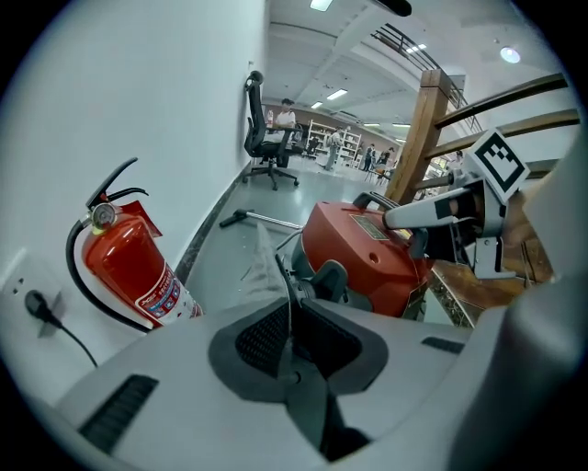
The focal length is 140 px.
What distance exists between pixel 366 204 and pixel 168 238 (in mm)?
580

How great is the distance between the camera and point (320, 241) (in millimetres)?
178

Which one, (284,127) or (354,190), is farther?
(354,190)

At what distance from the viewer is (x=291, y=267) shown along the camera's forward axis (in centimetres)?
24.1

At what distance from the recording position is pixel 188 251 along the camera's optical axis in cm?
50.4

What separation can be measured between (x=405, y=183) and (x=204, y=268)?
1.24 m

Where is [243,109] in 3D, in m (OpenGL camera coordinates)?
(-0.517, 1.294, -1.119)

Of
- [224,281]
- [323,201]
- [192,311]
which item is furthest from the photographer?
[224,281]

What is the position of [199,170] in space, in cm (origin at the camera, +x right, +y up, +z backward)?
(-44.9, 29.8, -56.0)

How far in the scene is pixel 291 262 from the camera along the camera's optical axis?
0.813 ft

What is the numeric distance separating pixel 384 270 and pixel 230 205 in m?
1.09

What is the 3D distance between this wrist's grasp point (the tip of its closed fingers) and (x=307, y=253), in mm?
94

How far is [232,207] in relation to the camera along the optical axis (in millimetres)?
1001

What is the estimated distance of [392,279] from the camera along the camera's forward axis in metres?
0.12

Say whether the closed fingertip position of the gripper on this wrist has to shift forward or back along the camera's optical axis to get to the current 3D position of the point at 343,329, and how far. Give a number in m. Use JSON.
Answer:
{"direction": "back", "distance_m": 0.047}

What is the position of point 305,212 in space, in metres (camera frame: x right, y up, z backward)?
(0.099, 0.163, -1.136)

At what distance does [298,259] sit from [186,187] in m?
0.56

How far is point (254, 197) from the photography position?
1211 millimetres

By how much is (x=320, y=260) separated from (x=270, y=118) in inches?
75.36

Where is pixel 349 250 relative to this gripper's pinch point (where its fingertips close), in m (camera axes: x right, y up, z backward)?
(0.050, 0.035, -0.027)

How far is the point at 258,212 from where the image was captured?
101.0cm

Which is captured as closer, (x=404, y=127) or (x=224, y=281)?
(x=224, y=281)

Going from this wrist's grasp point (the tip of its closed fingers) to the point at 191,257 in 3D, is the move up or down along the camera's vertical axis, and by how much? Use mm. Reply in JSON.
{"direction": "down", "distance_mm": 55}

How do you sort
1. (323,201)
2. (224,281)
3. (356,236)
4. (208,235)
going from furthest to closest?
(208,235)
(224,281)
(323,201)
(356,236)

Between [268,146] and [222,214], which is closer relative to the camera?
[222,214]

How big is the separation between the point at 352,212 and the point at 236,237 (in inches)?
26.28

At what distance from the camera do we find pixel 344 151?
4.47 meters
